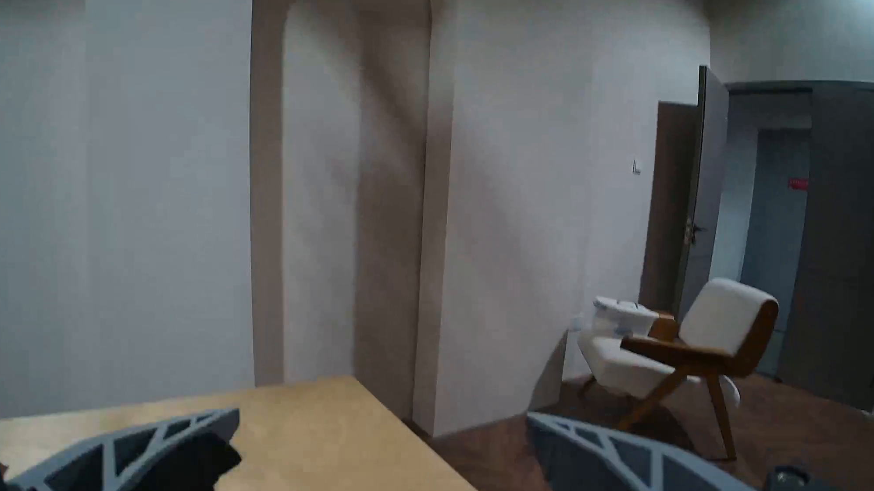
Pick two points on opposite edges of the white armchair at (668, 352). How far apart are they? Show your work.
Real size: about 75.3 cm
Endpoints: (587, 329), (747, 375)
Size in pixels = sqrt((747 - 587)^2 + (375 - 329)^2) = 166 px
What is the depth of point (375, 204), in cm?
178.2
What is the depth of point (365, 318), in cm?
187.2
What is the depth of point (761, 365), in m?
2.820
